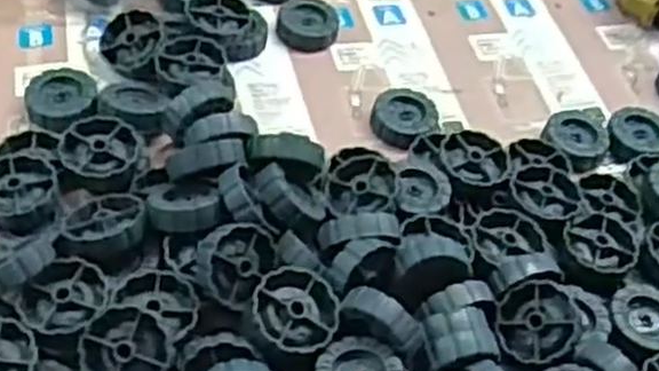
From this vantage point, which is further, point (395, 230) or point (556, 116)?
point (556, 116)

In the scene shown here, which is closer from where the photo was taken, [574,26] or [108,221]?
[108,221]

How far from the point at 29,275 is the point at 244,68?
0.672 feet

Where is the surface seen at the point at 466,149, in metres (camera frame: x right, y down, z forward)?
(0.075, -0.020, 0.499)

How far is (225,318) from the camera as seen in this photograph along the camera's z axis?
41.4cm

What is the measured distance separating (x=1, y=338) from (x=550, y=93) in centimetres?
35.8

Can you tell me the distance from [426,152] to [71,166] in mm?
192

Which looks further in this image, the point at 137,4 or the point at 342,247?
the point at 137,4

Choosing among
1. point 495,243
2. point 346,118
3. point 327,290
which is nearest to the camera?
point 327,290

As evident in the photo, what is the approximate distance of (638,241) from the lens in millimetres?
473

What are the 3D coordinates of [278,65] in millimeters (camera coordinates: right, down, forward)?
(-31, -73, 560)

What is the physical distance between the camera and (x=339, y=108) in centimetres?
54.3

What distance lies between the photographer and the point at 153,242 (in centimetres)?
44.0

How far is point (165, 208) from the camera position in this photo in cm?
43.0

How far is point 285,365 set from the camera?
393mm

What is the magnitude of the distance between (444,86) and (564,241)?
14.0cm

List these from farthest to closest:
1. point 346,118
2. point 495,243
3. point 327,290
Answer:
point 346,118, point 495,243, point 327,290

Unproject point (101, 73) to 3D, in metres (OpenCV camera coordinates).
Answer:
(-0.133, -0.065, 0.531)

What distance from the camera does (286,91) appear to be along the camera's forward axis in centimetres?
54.7

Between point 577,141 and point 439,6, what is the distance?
14.6 cm

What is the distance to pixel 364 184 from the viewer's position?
1.521 ft

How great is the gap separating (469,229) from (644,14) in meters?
0.240

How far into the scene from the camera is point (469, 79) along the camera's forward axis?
57.5 centimetres
